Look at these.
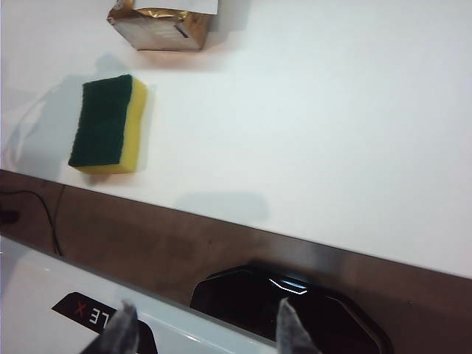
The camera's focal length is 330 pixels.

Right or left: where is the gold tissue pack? Left.
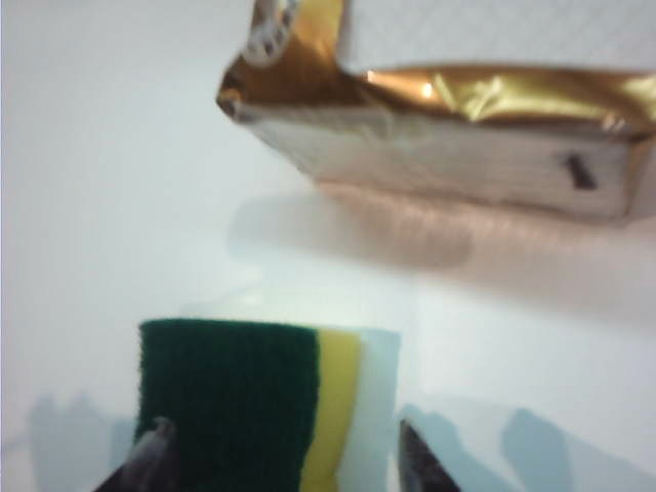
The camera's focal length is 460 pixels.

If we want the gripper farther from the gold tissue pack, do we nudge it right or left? Left.
